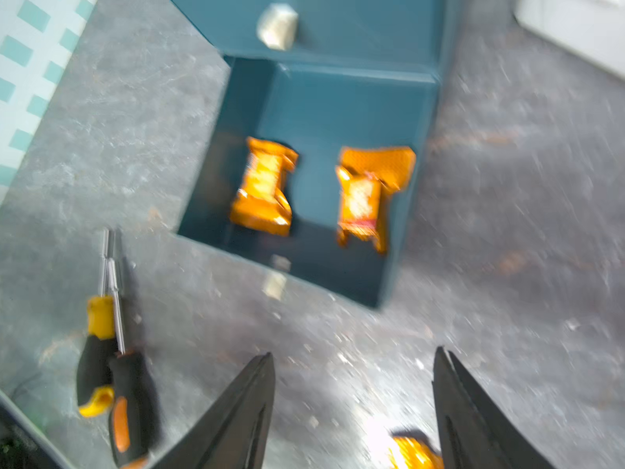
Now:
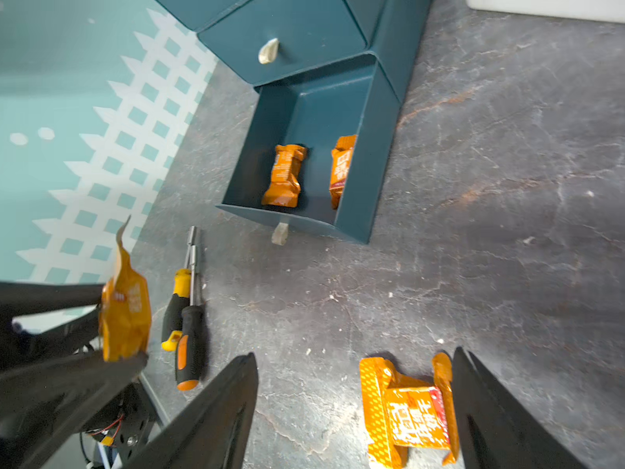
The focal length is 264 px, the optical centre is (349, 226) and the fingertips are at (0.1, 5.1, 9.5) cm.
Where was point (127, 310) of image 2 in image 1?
out of view
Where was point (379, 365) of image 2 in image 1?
[413, 449]
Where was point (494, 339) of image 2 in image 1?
[536, 426]
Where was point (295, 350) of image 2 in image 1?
[295, 420]
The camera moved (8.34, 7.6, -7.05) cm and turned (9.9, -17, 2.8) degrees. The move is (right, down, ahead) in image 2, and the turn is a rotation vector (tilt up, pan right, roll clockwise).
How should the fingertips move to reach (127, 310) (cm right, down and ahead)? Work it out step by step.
In image 1: out of view, so can't triangulate
Estimated depth ≈ 14.5 cm
Right of the camera ≈ -12.2 cm
Down from the camera ≈ 4.4 cm
From the fingertips = (right, down, depth) - fingertips = (-12.2, 4.4, 14.5) - (0.1, 5.1, 9.5) = (-12.3, -0.7, 5.0) cm
Would closing now pinch that exact spot? no
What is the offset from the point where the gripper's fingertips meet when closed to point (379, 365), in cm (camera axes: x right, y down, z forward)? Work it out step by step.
In image 1: (413, 449)
Lens distortion: small
With the camera's turn undone = (413, 449) rotated by (-9.9, 17, -2.8) degrees = (548, 582)
Disparity in y = 582 - 365 = 217 px
Pixels from centre = 582 - 226 = 356 px
Depth = (focal length × move down - pixels from centre × move ahead) / disparity = (264 × 7.6 - 356 × (-7.05)) / 217 = (2006.4 - (-2509.8)) / 217 = 4516.2 / 217 = 20.8 cm
Right of the camera ≈ 2.4 cm
Down from the camera ≈ 10.2 cm
From the fingertips = (right, down, depth) - fingertips = (2.4, 10.2, 20.8) - (0.1, 5.1, 9.5) = (2.3, 5.1, 11.3) cm
Would closing now pinch that exact spot? no
